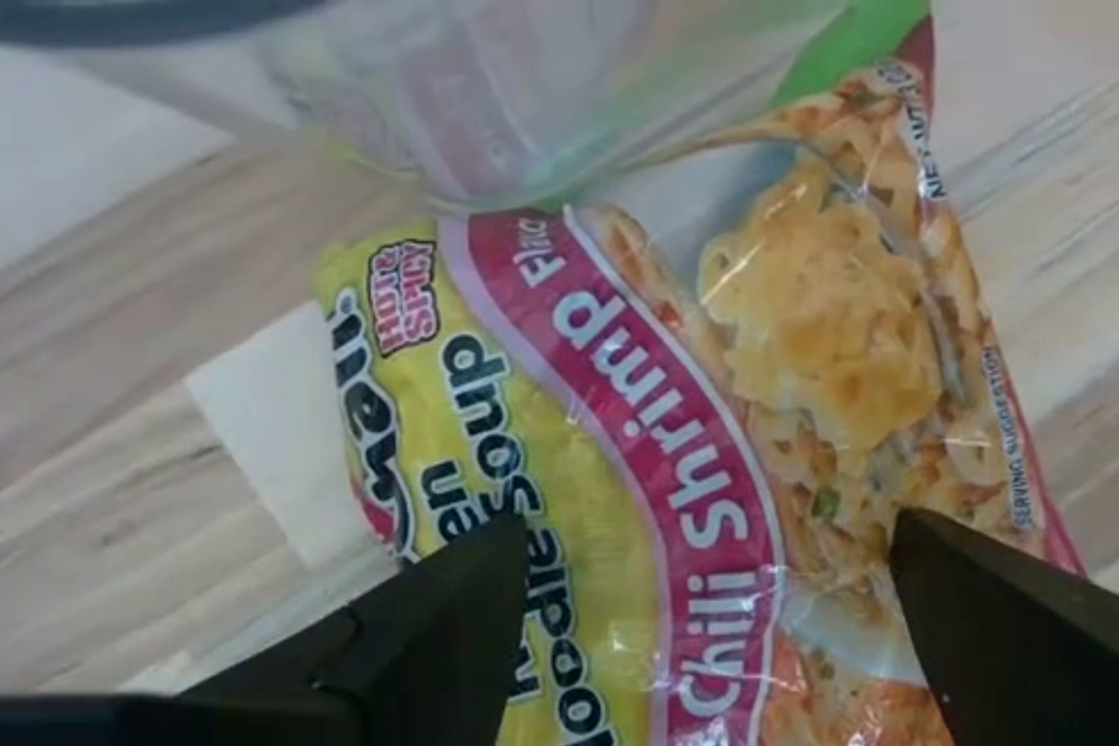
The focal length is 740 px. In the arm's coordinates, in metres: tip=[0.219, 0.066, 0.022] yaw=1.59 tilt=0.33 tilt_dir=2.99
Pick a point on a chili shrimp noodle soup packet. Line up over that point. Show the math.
Chili shrimp noodle soup packet: pixel (697, 501)
Where the gripper would land: (723, 545)
Gap right in the picture ≈ -0.005 m
Gap up in the picture ≈ 0.007 m
Picture right, in the arm's axes = (cos(yaw), sin(yaw)) = (cos(1.59), sin(1.59)) = (-0.019, 1.000)
Picture up, in the arm's axes = (-sin(yaw), cos(yaw)) = (-1.000, -0.019)
Move = gap right × picture right + gap up × picture up = -0.005 × (-0.019, 1.000) + 0.007 × (-1.000, -0.019) = (-0.007, -0.005) m
New position = tip + move = (0.219, 0.066) + (-0.007, -0.005) = (0.212, 0.061) m
Distance to move = √((-0.007)² + (-0.005)²) = 0.009 m
Already lined up (within 0.02 m)? 0.009 < 0.02, so yes
